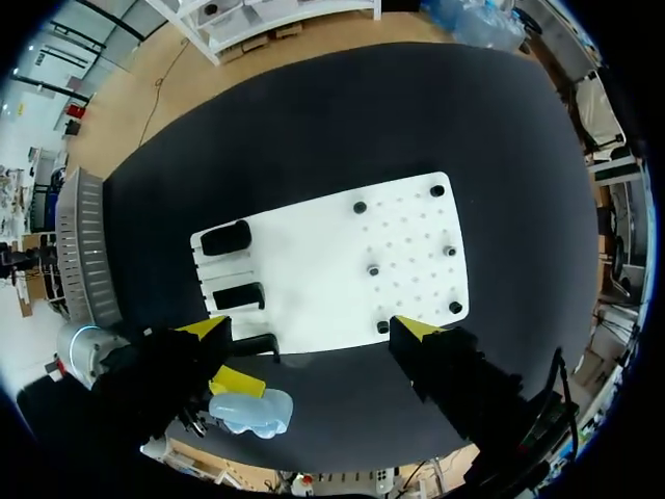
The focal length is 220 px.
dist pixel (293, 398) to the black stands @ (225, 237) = 22.0 centimeters.
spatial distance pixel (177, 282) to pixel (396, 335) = 27.7 centimeters.
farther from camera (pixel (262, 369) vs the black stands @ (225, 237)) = Pixel (262, 369).
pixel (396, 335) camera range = 9.5 centimeters.
